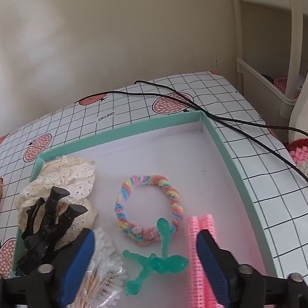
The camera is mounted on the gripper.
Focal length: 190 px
The depth at pixel (68, 258) is 7.2 centimetres.
The camera is separated from pixel (125, 116) by 30.6 centimetres.
Seen from the camera, pixel (168, 22) lies at a depth of 35.2 centimetres.
Looking through the camera, pixel (103, 41) is about 36.8 centimetres away.
